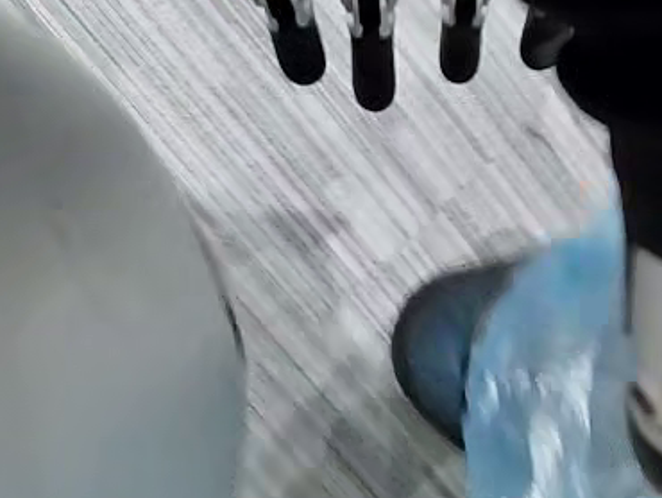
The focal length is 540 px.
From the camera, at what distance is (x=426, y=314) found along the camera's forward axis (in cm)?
54.0

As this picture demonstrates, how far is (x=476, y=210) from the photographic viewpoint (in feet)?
2.090

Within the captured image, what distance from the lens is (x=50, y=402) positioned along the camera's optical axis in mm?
186

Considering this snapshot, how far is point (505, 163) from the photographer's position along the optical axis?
0.651m

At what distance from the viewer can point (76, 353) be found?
0.656ft

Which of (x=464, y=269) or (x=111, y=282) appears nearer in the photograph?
(x=111, y=282)

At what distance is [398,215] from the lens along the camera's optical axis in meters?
0.614

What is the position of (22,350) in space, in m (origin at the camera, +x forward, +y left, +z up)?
(0.181, 0.089, -0.029)

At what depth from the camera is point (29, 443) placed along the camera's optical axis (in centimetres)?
17.8

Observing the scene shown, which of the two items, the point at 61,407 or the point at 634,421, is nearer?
the point at 634,421

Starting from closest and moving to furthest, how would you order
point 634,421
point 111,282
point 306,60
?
point 634,421, point 306,60, point 111,282

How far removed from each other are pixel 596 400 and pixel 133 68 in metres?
0.505

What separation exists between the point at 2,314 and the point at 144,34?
453 millimetres

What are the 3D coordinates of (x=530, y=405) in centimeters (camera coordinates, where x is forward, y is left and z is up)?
(27.8, -10.5, -8.2)

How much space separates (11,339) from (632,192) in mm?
178

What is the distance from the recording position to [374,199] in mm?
609

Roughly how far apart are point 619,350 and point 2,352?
0.254 meters

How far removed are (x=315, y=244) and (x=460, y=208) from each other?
0.180 meters

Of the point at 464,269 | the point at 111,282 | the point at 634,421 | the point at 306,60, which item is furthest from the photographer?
the point at 464,269

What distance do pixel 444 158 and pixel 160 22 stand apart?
0.336 metres

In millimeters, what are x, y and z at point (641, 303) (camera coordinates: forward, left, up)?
(64, -39, -7)

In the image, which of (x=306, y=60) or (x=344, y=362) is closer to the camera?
(x=306, y=60)

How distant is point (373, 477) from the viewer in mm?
593
